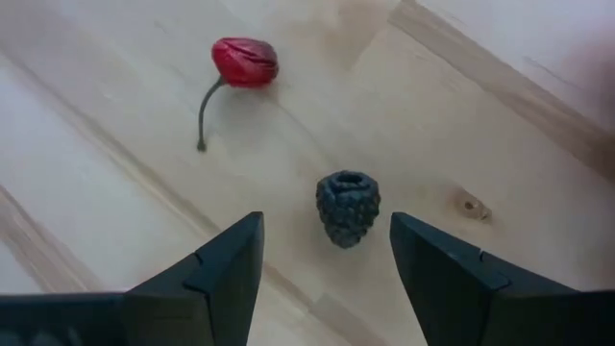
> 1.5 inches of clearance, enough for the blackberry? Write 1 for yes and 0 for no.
1
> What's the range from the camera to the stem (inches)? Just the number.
5
